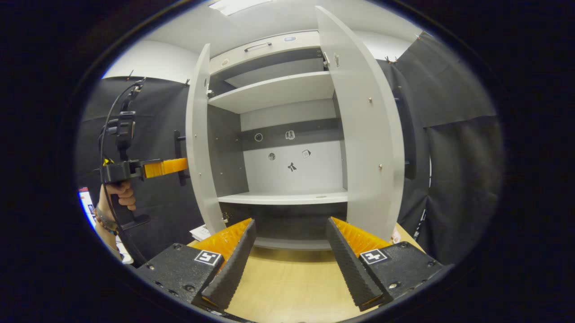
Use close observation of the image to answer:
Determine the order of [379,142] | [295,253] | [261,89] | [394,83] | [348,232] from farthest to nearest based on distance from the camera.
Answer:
[394,83] → [295,253] → [261,89] → [379,142] → [348,232]

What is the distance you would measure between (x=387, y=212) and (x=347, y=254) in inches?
3.22

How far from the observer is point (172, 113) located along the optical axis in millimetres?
793

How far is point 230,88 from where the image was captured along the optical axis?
0.543 metres

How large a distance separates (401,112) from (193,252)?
1.074m

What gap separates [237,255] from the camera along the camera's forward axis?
0.080 m

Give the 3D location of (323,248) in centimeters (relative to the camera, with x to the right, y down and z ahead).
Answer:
(12.8, 34.7, 43.4)

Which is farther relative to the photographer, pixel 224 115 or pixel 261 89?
pixel 224 115

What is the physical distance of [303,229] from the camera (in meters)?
0.575

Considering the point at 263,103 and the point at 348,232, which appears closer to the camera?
the point at 348,232

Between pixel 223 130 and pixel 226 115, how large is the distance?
8.3 centimetres

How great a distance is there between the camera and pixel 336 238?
4.34 inches

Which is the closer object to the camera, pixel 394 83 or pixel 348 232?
pixel 348 232

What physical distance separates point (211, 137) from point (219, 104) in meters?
0.154

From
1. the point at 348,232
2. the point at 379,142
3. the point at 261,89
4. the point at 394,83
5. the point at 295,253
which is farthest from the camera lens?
the point at 394,83

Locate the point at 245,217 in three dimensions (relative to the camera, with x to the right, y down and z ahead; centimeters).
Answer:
(-18.8, 25.6, 56.5)

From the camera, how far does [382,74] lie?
98 mm

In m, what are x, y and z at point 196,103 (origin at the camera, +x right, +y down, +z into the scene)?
(-0.306, -0.232, 0.365)

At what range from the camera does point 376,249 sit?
7.4cm

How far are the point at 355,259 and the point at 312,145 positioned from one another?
1.799 ft

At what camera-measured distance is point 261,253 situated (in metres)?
0.513

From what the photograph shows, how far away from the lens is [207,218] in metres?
0.397

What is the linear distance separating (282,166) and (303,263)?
475 mm
